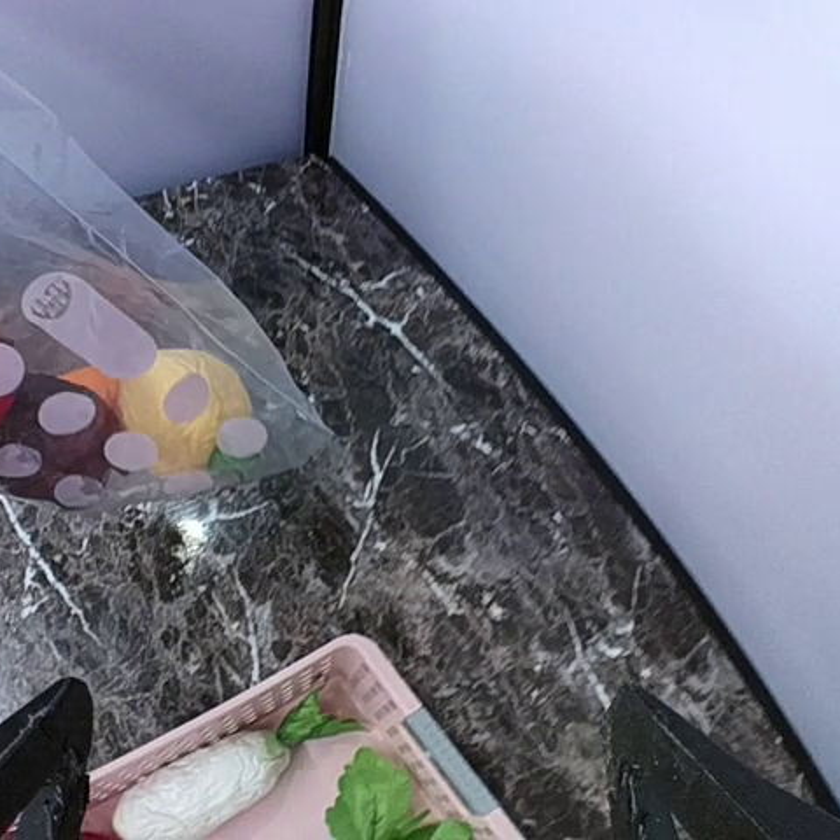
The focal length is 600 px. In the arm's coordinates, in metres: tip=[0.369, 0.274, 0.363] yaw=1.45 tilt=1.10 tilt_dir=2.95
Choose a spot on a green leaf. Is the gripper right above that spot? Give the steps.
Green leaf: pixel (307, 725)
Where the gripper would land: (285, 789)
Error right in the image ≈ 0.012 m
Error up in the image ≈ 0.044 m
Image right, in the arm's axes = (cos(yaw), sin(yaw)) = (cos(1.45), sin(1.45)) = (0.121, 0.993)
Image up, in the arm's axes = (-sin(yaw), cos(yaw)) = (-0.993, 0.121)
Move = error right × image right + error up × image up = 0.012 × (0.121, 0.993) + 0.044 × (-0.993, 0.121) = (-0.042, 0.017) m
Goal = tip + move = (0.369, 0.274) + (-0.042, 0.017) = (0.327, 0.291) m
Length of the move = √((-0.042)² + 0.017²) = 0.045 m
Lined up (within 0.02 m)? 0.045 ≥ 0.02, so no
